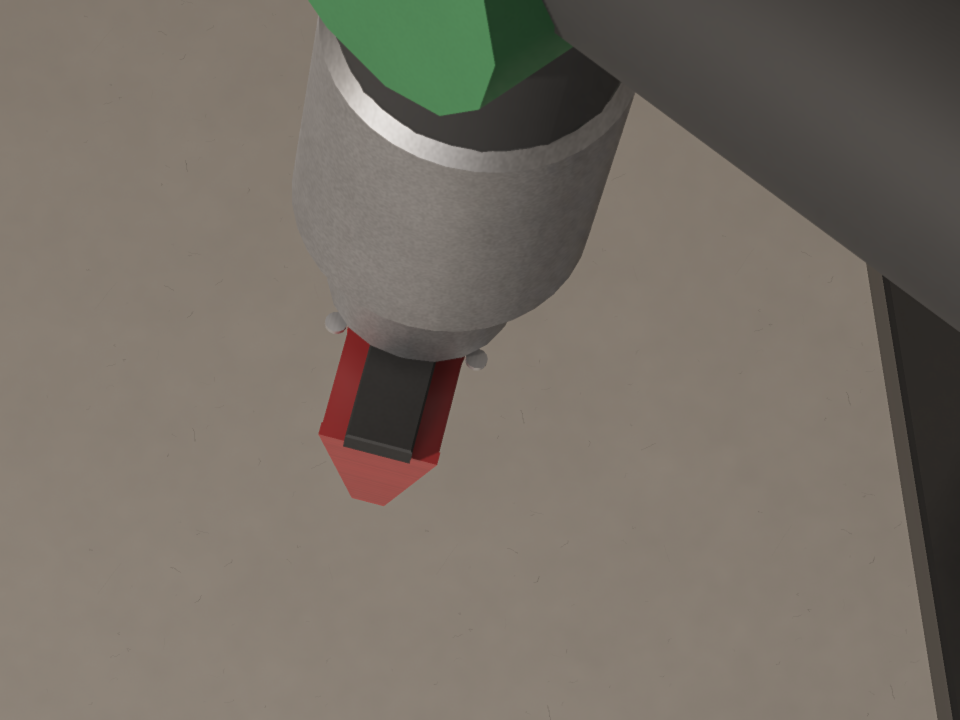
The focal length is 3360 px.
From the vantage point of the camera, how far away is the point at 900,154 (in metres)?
0.50

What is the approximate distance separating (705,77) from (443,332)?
204mm

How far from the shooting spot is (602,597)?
214.2 cm

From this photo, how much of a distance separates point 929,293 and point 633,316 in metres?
1.74

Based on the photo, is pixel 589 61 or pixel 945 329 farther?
pixel 945 329

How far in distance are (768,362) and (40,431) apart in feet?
1.59

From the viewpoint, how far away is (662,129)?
2337mm

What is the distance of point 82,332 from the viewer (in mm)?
2245

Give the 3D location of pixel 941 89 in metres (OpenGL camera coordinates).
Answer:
(0.069, 0.040, -0.500)

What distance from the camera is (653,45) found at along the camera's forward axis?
21.47 inches

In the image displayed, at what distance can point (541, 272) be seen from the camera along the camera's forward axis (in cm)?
70.0

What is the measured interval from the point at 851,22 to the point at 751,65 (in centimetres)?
2.0

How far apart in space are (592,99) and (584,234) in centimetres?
6.3

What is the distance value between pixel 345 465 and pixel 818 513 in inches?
56.01

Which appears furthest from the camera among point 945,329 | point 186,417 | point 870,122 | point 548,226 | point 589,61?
point 186,417

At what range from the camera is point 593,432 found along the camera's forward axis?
2207 mm

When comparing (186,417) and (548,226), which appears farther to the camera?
(186,417)

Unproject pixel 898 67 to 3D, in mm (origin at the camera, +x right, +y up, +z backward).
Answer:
(63, 44, -505)

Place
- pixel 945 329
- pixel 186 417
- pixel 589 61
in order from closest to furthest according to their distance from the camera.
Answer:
pixel 589 61 < pixel 945 329 < pixel 186 417

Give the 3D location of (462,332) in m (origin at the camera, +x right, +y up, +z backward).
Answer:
(-0.004, 0.006, -0.734)

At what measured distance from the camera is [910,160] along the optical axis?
0.50 m

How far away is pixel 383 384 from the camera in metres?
0.74
